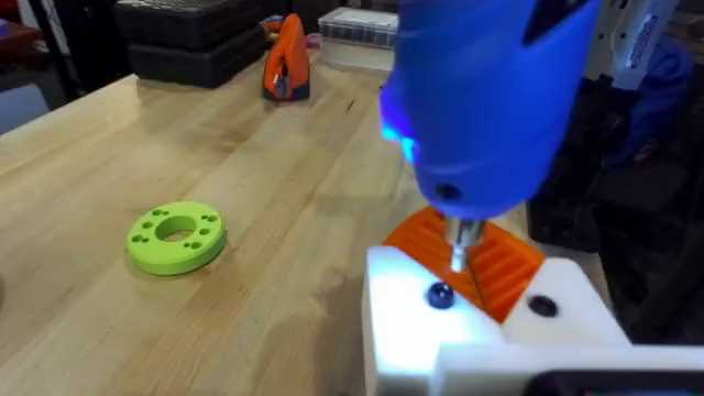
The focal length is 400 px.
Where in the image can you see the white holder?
(483, 329)

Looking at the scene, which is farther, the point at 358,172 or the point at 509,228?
the point at 358,172

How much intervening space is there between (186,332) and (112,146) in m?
0.341

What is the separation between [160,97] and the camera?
26.51 inches

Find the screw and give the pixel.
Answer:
(441, 296)

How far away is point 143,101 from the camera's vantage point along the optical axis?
65.8 cm

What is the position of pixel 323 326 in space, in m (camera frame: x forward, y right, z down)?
(0.332, -0.021, 0.103)

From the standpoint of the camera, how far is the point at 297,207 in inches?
17.91

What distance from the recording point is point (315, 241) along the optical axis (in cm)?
41.2

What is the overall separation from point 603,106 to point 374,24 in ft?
1.640

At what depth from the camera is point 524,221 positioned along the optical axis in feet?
1.486

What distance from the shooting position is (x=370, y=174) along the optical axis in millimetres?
516

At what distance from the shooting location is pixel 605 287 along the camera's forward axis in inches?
14.92

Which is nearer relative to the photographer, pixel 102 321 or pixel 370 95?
pixel 102 321

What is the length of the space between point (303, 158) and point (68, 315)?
1.016 ft

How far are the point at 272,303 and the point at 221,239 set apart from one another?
8.8 centimetres

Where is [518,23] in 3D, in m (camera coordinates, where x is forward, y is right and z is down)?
(0.081, 0.034, -0.036)

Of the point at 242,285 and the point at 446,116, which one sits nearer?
the point at 446,116

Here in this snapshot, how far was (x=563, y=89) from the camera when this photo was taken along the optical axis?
0.091 metres
